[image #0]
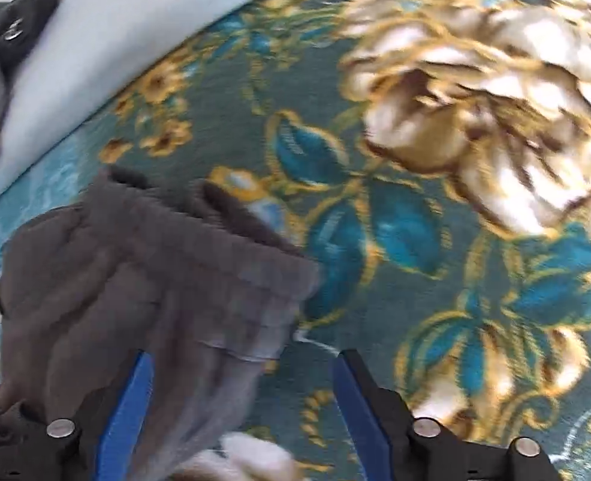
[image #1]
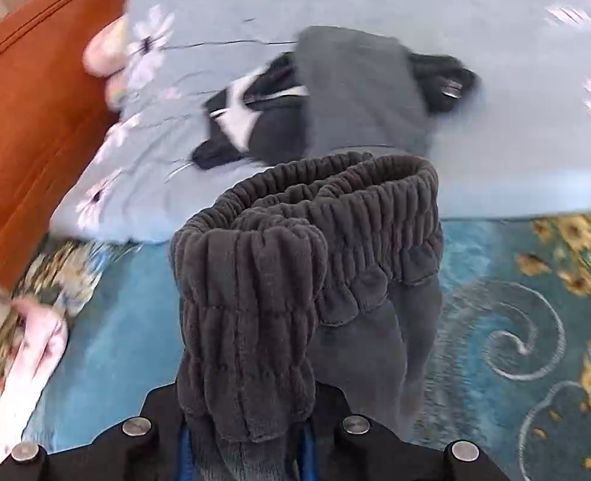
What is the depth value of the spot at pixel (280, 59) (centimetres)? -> 57.2
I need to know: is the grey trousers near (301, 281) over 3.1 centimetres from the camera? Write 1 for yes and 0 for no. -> 1
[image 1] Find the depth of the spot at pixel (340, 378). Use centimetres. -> 10.5
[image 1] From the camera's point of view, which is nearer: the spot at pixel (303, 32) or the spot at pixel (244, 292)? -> spot at pixel (244, 292)
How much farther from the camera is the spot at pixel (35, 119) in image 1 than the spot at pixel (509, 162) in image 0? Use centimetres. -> 70.6
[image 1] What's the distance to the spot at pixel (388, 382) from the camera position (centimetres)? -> 11.2
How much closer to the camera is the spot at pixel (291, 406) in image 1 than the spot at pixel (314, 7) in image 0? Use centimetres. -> 14.5
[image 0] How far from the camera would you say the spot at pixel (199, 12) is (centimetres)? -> 23.5
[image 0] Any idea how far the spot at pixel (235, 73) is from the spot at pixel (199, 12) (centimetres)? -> 6.4
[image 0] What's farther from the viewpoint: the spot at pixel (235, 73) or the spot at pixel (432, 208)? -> spot at pixel (235, 73)
